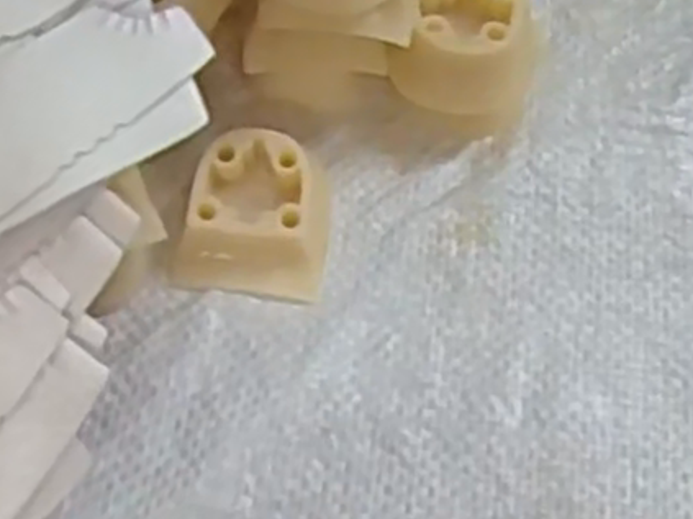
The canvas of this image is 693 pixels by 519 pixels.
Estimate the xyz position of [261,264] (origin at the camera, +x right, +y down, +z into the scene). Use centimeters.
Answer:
(-2.2, 0.1, 28.9)

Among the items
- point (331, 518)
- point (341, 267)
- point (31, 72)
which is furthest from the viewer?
point (341, 267)

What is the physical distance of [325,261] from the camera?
0.30 m

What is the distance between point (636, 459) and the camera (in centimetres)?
27.6

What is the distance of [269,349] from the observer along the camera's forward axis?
28.5 cm

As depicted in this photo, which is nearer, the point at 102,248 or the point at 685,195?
the point at 102,248

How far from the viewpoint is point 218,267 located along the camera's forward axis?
29.0 cm

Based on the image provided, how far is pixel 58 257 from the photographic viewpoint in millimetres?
237

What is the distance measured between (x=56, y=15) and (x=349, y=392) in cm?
11.4

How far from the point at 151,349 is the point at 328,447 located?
0.05 m

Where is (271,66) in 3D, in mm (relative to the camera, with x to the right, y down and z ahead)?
(-20, -53, 303)

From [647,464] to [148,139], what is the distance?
0.14m

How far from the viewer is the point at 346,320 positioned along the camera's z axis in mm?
290

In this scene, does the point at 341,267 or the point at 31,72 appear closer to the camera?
the point at 31,72

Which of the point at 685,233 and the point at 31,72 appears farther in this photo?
the point at 685,233

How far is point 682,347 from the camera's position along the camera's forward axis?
0.951 ft

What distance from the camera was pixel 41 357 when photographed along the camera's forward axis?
0.24 metres

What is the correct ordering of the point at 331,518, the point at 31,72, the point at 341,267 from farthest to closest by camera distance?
the point at 341,267
the point at 331,518
the point at 31,72

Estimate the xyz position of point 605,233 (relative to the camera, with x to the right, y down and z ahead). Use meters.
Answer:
(0.070, -0.007, 0.302)

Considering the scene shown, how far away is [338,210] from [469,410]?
0.06m

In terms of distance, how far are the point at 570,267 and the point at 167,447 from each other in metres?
0.11

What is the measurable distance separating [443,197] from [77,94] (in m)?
0.11

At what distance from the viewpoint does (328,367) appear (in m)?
0.28
